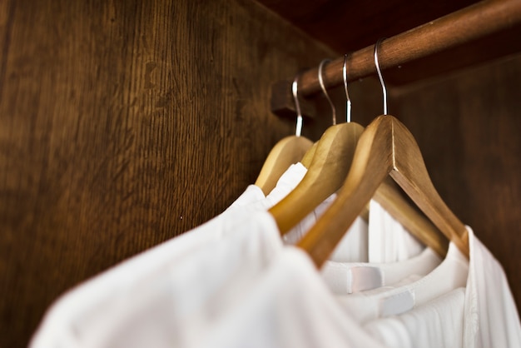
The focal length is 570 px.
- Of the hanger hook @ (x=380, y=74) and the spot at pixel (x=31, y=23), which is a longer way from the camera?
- the hanger hook @ (x=380, y=74)
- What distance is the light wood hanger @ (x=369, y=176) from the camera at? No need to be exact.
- about 594 millimetres
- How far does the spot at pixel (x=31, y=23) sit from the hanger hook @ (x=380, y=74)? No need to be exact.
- about 379 millimetres
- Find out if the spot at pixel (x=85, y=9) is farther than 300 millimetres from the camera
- yes
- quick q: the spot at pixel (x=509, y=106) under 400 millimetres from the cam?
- no
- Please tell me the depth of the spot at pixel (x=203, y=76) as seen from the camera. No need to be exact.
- about 694 millimetres
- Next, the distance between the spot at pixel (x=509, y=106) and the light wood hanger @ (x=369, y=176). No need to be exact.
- about 399 millimetres
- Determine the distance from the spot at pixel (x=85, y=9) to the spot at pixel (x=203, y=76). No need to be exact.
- about 160 millimetres
